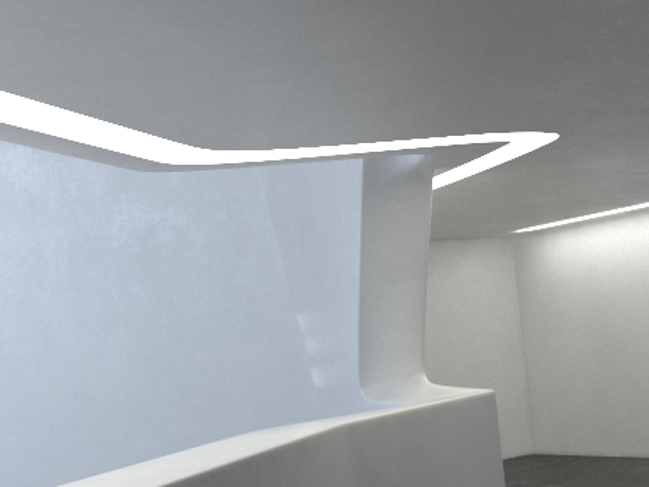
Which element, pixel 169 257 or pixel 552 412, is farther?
pixel 552 412

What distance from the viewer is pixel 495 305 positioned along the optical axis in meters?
22.1

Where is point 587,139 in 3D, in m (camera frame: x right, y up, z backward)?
(2.33, 0.93, -11.24)

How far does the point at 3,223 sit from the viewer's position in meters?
19.1

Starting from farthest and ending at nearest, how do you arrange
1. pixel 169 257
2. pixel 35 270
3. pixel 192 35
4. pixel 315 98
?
pixel 35 270
pixel 169 257
pixel 315 98
pixel 192 35

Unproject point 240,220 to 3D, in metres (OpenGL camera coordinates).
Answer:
(-1.04, 0.28, -16.46)

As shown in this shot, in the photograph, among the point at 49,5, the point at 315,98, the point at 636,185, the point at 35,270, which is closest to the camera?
the point at 49,5

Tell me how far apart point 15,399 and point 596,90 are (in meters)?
12.3

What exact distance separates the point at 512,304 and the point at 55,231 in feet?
26.5

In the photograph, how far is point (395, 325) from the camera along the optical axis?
529 inches

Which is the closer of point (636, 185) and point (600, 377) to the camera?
point (636, 185)

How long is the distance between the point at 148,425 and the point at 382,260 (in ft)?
19.1

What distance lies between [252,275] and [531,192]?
3668 mm

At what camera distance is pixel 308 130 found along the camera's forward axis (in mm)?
8982

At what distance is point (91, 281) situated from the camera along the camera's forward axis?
59.2ft

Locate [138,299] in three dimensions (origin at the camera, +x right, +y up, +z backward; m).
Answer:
(-2.47, -0.76, -17.53)

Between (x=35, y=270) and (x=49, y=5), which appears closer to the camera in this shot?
(x=49, y=5)

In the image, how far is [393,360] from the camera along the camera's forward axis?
1366cm

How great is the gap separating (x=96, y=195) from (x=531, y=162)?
7.46 meters

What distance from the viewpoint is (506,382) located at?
2204 cm

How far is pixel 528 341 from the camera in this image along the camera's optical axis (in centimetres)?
2212

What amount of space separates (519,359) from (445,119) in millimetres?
13450

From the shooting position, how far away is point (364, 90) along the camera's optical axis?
7.86 meters
